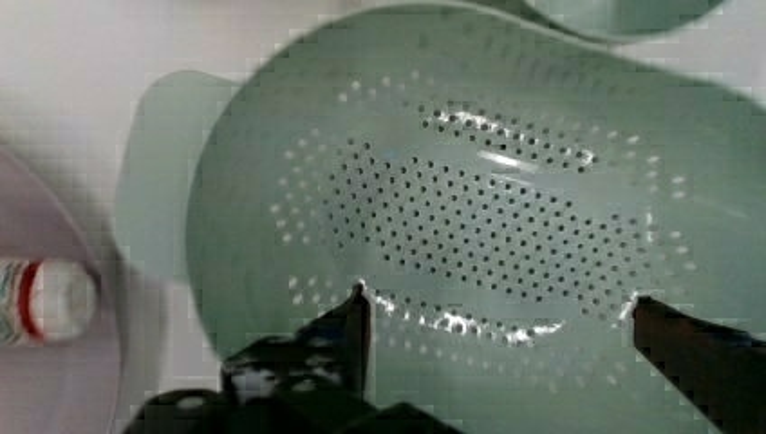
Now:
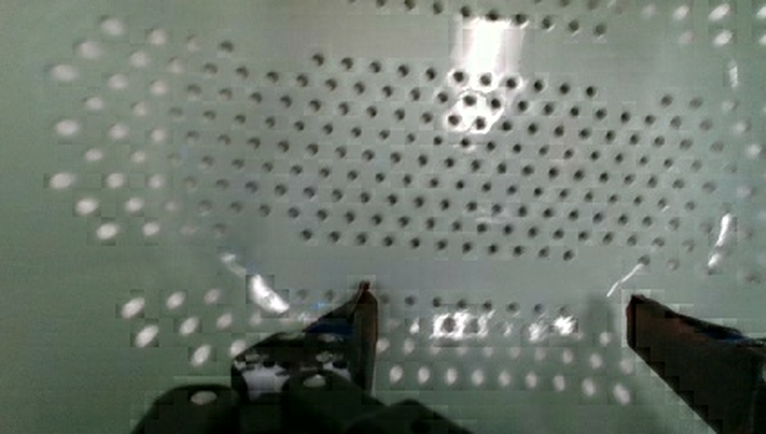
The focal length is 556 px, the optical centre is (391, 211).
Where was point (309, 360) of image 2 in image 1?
on the gripper
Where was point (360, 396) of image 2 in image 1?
on the gripper
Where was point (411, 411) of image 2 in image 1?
on the gripper
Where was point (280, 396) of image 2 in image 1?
on the gripper
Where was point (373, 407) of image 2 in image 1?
on the gripper
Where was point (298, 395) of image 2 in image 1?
on the gripper
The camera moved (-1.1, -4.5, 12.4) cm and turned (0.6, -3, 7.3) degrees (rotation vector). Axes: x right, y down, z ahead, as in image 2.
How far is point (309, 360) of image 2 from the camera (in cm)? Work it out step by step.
In image 1: it moves with the camera, so can't triangulate
Depth by eye ≈ 11.4 cm
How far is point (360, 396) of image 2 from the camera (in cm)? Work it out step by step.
In image 1: it moves with the camera, so can't triangulate
Depth by eye ≈ 10.0 cm
